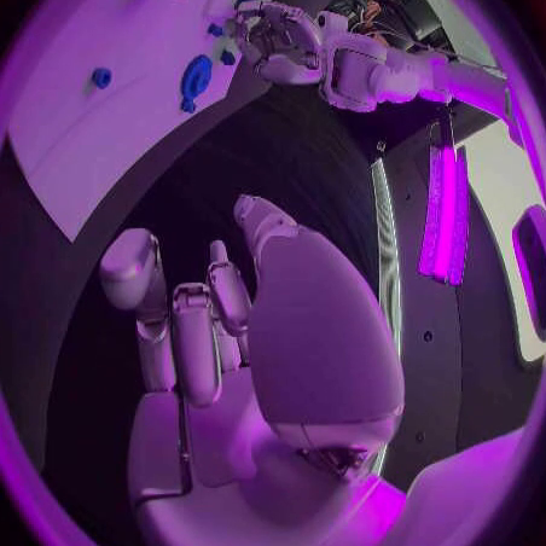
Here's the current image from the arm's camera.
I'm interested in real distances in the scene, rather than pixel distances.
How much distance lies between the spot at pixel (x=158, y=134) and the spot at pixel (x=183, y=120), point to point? approx 6.0 cm
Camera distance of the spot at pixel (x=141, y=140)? It's roughly 15.8 cm from the lens.
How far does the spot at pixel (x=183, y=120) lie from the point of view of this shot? 22.1 cm from the camera.
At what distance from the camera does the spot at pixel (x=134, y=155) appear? I'd estimate 16.1 cm.
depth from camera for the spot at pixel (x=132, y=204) 23.0 cm from the camera.
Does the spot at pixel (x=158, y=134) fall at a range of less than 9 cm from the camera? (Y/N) N
